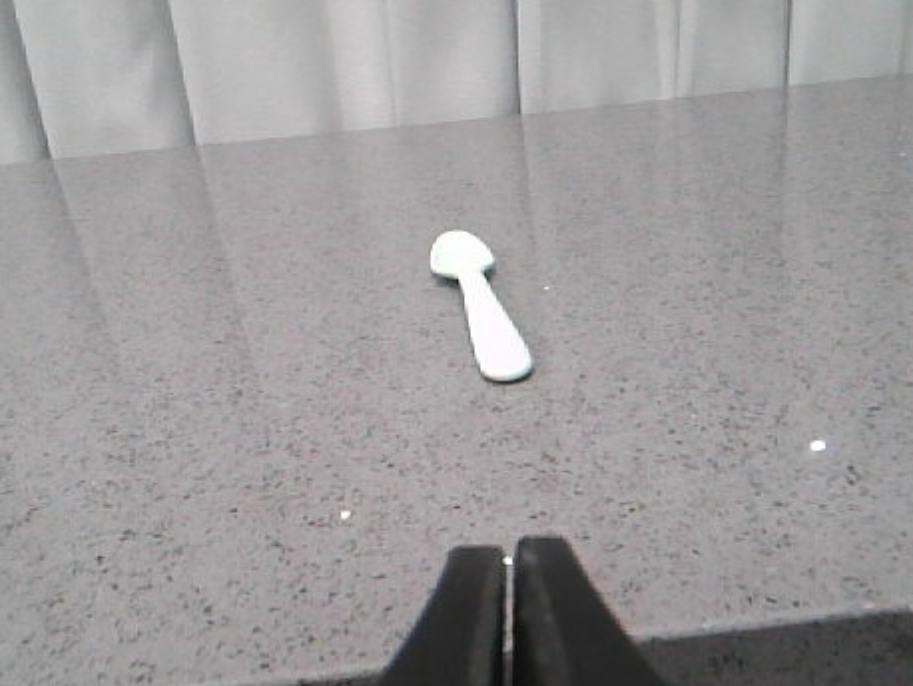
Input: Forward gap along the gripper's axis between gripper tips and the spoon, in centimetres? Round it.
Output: 39
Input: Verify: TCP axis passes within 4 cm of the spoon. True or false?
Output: false
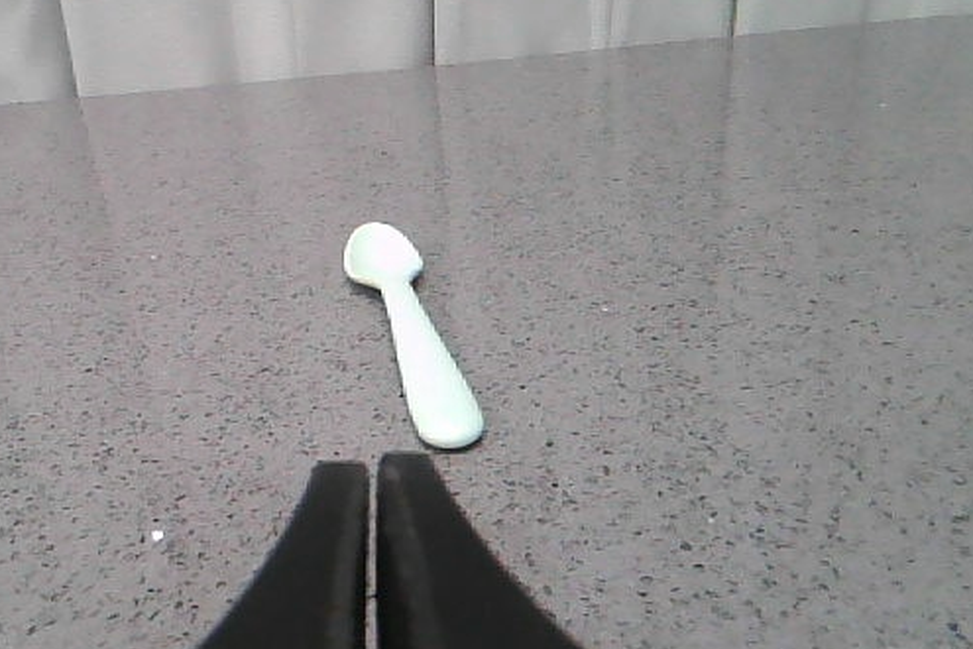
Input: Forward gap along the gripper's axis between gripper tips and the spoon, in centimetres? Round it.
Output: 29
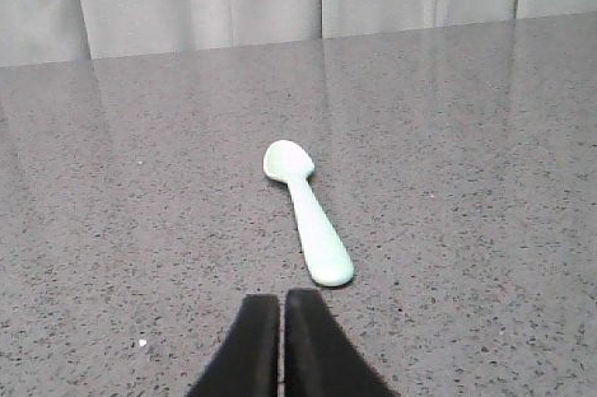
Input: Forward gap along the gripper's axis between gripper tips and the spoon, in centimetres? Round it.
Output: 29
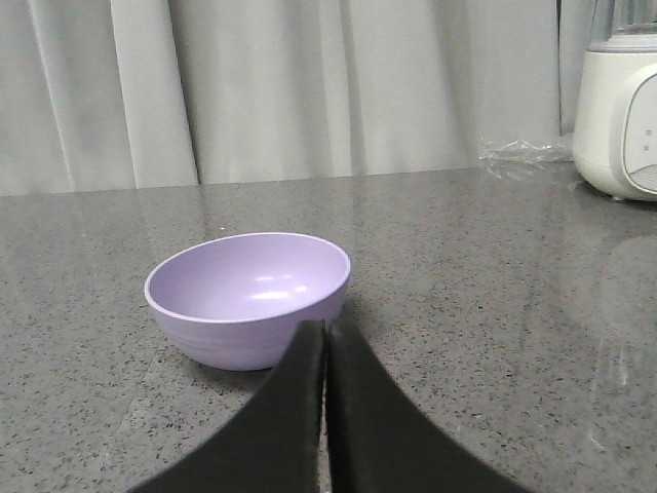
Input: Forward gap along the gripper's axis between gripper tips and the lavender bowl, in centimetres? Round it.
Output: 24
